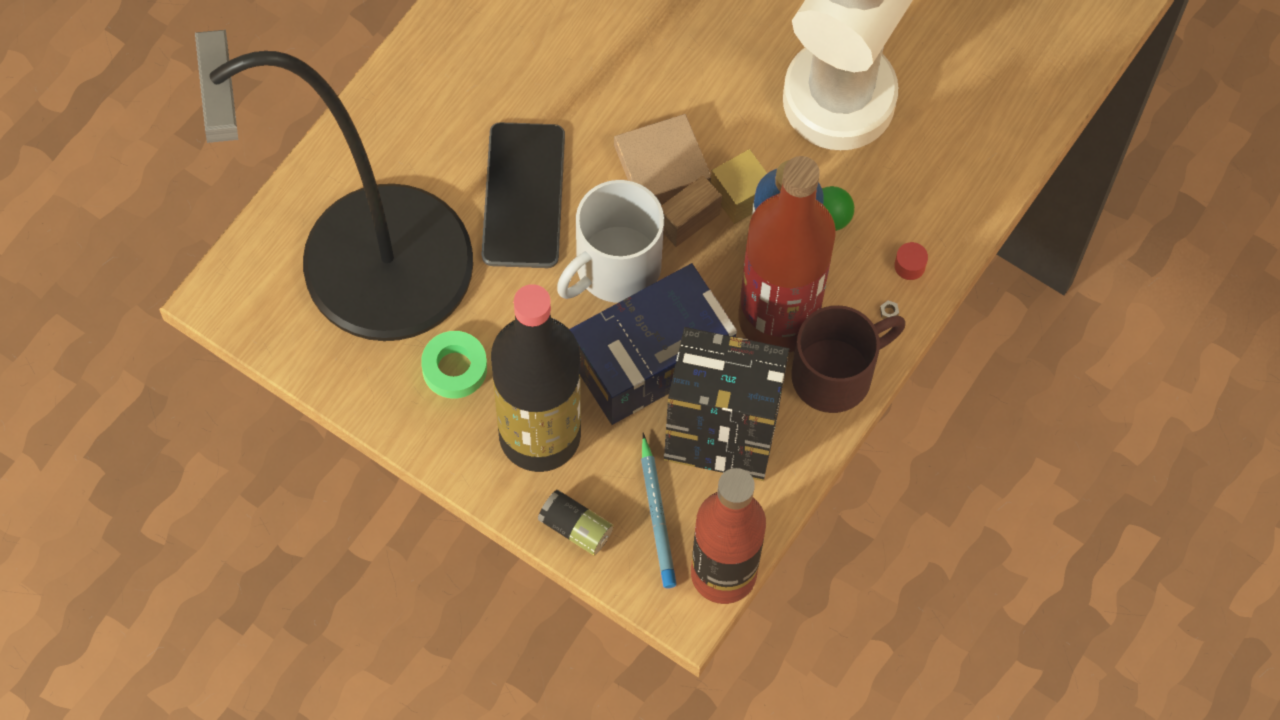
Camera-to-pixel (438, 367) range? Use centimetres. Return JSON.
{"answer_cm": 241}
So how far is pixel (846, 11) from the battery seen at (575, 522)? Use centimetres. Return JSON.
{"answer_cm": 52}
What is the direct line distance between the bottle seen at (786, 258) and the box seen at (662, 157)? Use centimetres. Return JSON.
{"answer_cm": 28}
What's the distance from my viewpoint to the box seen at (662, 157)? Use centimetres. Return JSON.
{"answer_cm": 248}
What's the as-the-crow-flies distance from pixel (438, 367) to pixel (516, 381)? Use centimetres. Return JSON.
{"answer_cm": 23}
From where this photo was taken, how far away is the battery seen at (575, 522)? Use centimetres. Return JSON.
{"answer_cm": 232}
